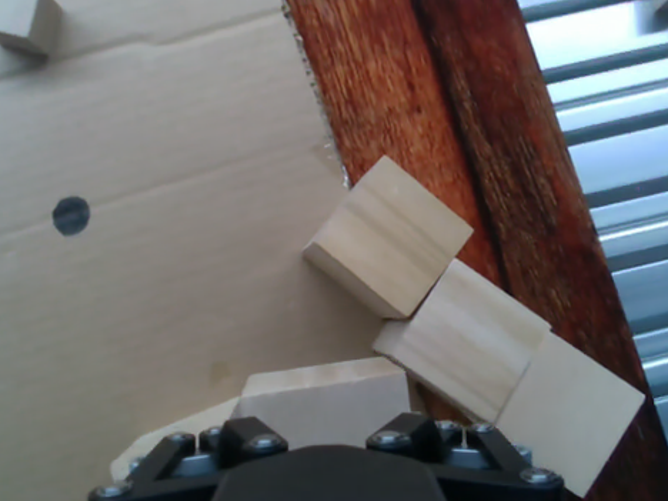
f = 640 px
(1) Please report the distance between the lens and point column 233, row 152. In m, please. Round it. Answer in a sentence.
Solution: Point column 233, row 152 appears at a camera distance of 0.38 m.
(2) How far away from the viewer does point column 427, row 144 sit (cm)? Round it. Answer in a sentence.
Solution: The estimated depth of point column 427, row 144 from the camera is 39 cm.
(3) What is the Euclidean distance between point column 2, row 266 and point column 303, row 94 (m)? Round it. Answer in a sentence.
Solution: The distance separating point column 2, row 266 and point column 303, row 94 is roughly 0.20 m.
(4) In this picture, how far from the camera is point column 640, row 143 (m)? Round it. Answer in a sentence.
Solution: In this image, the depth of point column 640, row 143 is roughly 0.39 m.
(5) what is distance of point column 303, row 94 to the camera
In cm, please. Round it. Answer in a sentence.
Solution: In this image, the depth of point column 303, row 94 is roughly 38 cm.
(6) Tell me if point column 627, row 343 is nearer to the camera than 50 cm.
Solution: Yes
